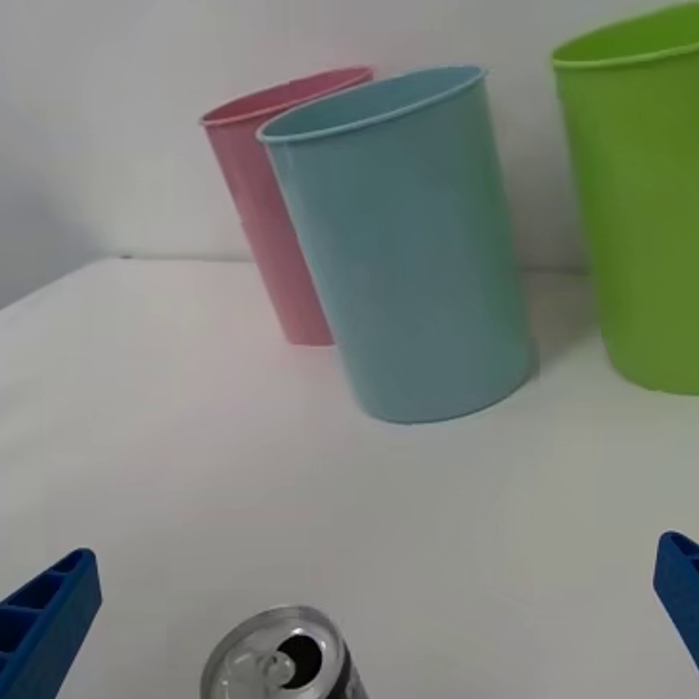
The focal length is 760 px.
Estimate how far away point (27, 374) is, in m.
0.854
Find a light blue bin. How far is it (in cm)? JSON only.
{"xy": [401, 219], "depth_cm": 47.5}
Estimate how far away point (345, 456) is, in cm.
54.1
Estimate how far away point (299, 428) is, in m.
0.593
